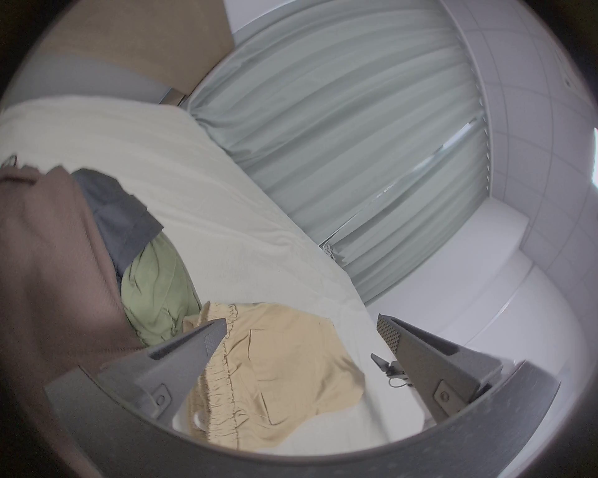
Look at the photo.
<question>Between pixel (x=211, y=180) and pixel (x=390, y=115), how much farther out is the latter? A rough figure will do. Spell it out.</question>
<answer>sixteen inches</answer>
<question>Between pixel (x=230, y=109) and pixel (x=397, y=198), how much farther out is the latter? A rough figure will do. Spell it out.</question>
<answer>twenty-two inches</answer>
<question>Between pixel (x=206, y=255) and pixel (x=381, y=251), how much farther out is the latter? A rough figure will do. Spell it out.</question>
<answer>fifty-three inches</answer>
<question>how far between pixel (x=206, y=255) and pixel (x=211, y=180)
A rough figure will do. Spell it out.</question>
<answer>thirteen inches</answer>
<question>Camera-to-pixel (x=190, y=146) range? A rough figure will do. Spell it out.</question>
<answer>nineteen inches</answer>
